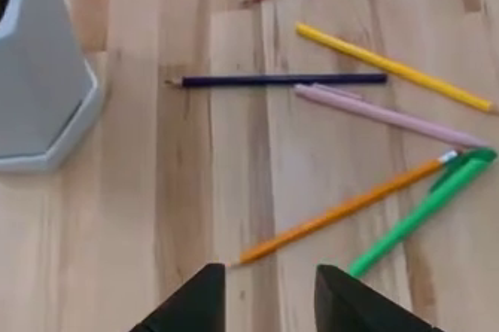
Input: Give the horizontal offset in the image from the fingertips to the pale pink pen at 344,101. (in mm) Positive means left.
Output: -74
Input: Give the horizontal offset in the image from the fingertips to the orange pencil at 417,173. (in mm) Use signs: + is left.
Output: -122
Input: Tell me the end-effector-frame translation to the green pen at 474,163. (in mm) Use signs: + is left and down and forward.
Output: (-160, 33, 236)
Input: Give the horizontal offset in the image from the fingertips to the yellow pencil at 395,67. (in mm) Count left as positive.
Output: -115
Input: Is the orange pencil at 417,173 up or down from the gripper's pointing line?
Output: down
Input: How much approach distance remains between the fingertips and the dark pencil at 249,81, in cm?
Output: 30.0
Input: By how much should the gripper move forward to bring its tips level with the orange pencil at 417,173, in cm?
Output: 23.9
